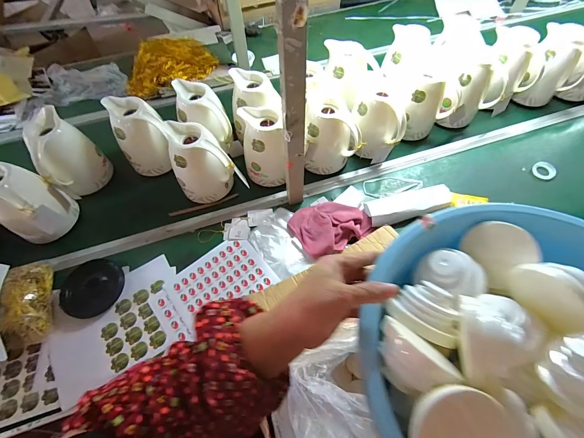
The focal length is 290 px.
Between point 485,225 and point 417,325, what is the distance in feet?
0.582

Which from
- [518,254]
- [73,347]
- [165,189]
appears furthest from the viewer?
[165,189]

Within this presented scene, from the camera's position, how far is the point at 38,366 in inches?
24.98

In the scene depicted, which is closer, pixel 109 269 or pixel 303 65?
pixel 303 65

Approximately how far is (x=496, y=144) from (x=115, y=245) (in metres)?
1.283

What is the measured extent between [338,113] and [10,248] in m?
0.943

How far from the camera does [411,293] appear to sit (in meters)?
0.337

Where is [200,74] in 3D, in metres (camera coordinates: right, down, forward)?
(-0.339, -0.537, 1.094)

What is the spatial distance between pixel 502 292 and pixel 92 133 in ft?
3.678

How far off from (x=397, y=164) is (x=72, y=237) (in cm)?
100.7

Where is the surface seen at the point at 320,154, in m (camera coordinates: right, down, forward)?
(0.084, -0.190, 0.864)

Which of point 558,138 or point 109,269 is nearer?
point 109,269

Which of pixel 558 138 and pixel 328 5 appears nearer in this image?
pixel 558 138

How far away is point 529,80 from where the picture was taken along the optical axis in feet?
3.386

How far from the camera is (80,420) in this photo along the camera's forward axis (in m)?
0.276

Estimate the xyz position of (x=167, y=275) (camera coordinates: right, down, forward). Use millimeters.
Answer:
(-318, 146, 755)

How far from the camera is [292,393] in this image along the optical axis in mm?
492

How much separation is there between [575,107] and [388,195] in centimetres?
96.0

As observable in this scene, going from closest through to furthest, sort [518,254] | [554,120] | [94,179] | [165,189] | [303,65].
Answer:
1. [518,254]
2. [303,65]
3. [94,179]
4. [165,189]
5. [554,120]

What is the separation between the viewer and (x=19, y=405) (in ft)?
1.981

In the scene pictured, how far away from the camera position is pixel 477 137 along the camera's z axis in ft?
3.442

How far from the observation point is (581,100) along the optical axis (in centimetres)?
117.1

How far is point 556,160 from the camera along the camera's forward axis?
1028 millimetres
